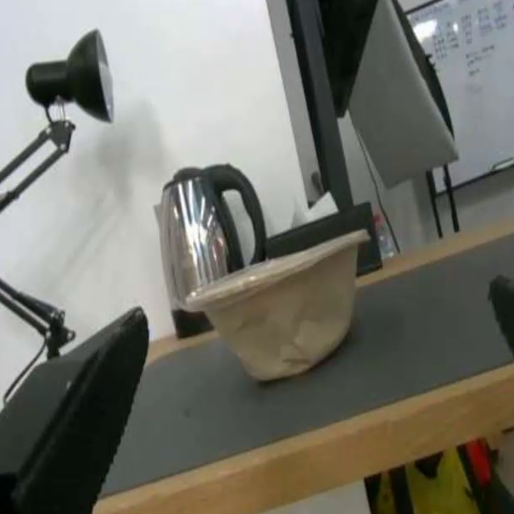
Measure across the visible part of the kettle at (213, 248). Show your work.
True span ≈ 20.0 cm
Edges: (162, 255), (265, 241)
Span in pixels = √((265 - 162)² + (255 - 241)²) = 104 px
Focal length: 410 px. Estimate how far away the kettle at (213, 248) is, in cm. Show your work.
Distance from the camera = focal length × true span / span in pixels = 410 × 20.0 / 104 = 78.8 cm
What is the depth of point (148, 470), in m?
0.278
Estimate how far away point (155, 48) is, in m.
0.894
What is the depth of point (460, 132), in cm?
262.7
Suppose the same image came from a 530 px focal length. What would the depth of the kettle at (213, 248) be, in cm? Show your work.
Distance from the camera = focal length × true span / span in pixels = 530 × 20.0 / 104 = 101.9 cm
